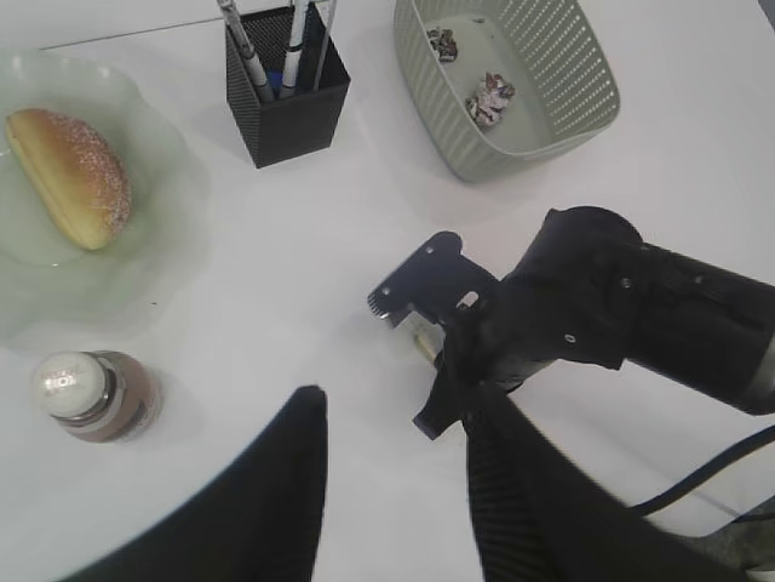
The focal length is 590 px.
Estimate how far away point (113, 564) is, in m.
0.06
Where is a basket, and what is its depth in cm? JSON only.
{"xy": [533, 135], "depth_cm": 61.5}
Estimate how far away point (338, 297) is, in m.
0.51
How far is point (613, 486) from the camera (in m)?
0.53
